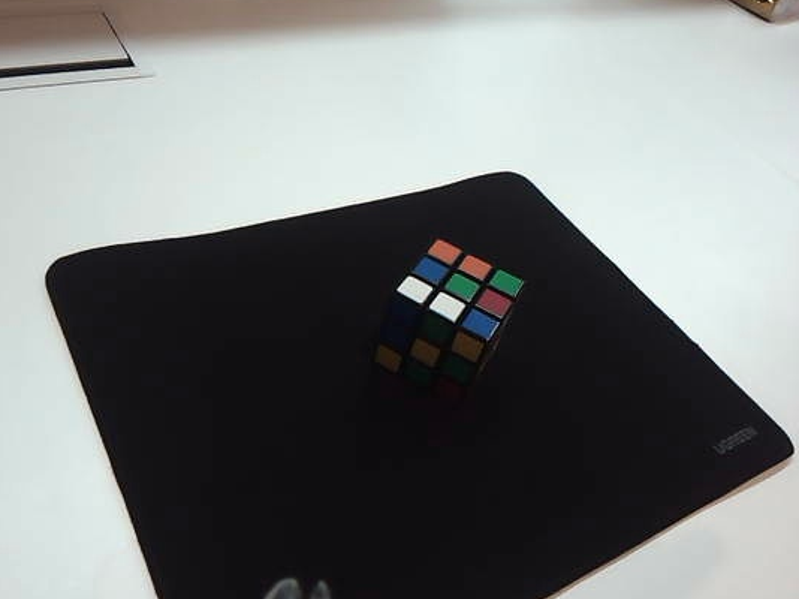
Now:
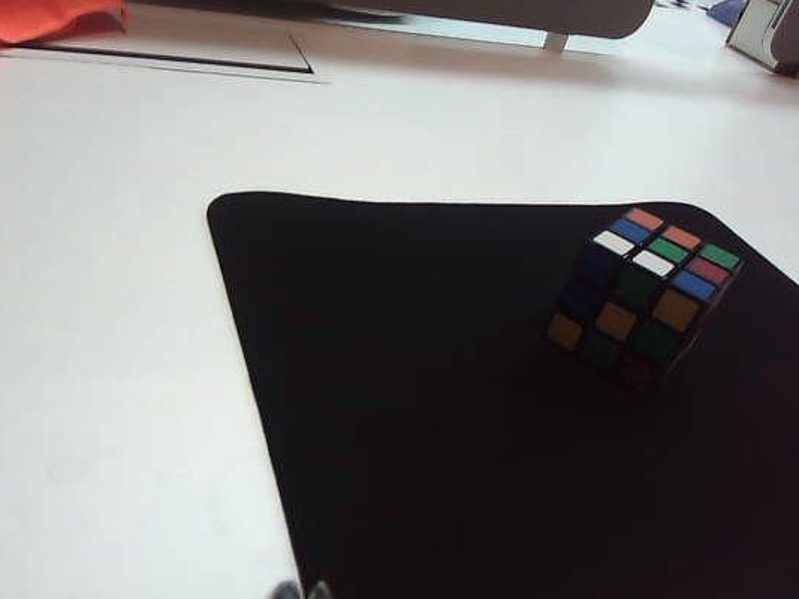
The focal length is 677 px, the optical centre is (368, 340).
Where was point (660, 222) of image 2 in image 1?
[458, 252]
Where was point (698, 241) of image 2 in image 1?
[489, 268]
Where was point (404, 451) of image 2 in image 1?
[255, 513]
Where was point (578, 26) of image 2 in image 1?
out of view
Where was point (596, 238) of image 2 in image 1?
[400, 287]
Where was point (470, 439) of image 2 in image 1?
[310, 486]
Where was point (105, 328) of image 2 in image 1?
out of view
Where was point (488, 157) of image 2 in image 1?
[321, 147]
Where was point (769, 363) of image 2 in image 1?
[564, 344]
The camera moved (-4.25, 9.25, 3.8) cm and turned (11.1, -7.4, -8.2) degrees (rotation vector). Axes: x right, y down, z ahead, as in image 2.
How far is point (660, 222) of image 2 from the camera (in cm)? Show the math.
Match in image 1: (458, 252)
Lens distortion: small
Without the rotation = (458, 252) rotated by (-11.1, 7.4, 8.2) degrees = (551, 403)
Parallax in y = 403 - 222 = 181 px
Pixels from centre = 403 - 340 = 63 px
Depth = (focal length × move down - pixels from centre × move ahead) / parallax = (677 × 9.25 - 63 × 3.8) / 181 = (6262.25 - 239.4) / 181 = 6022.85 / 181 = 33.3 cm
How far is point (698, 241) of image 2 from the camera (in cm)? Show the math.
Match in image 1: (489, 268)
Lens distortion: small
Without the rotation = (489, 268) rotated by (-11.1, 7.4, 8.2) degrees = (582, 424)
Parallax in y = 424 - 241 = 183 px
Pixels from centre = 424 - 340 = 84 px
Depth = (focal length × move down - pixels from centre × move ahead) / parallax = (677 × 9.25 - 84 × 3.8) / 183 = (6262.25 - 319.2) / 183 = 5943.05 / 183 = 32.5 cm
